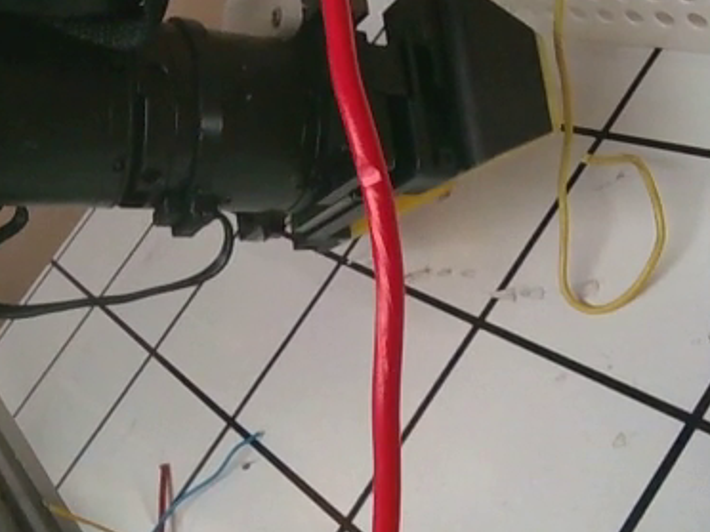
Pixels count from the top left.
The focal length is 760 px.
Point [174, 422] lies at roughly 40.5 centimeters from the camera.
Point [560, 212] appears at a camera distance of 32.1 centimeters.
Seen from the camera, of point [672, 153] and point [210, 431] the further one is point [210, 431].
